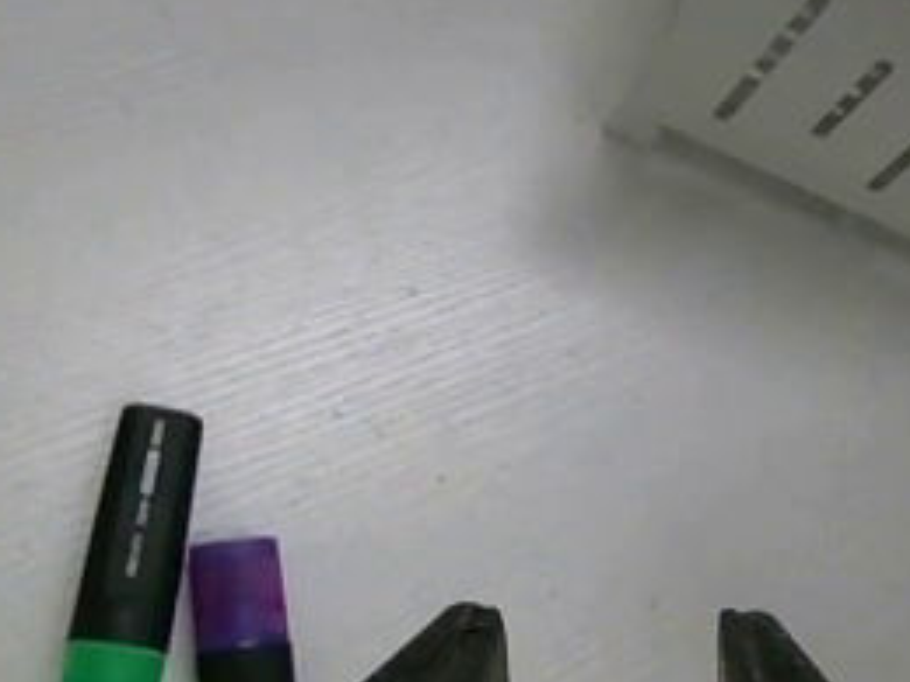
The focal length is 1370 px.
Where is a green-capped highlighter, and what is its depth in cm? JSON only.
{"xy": [117, 582], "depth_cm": 38.8}
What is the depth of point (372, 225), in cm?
45.8
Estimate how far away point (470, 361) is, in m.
0.459
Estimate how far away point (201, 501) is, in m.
0.416
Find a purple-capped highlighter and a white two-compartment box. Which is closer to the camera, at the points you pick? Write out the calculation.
Purple-capped highlighter: pixel (243, 638), depth ≈ 39.6 cm
White two-compartment box: pixel (897, 82), depth ≈ 43.8 cm
Comparison: 39.6 < 43.8
Answer: purple-capped highlighter
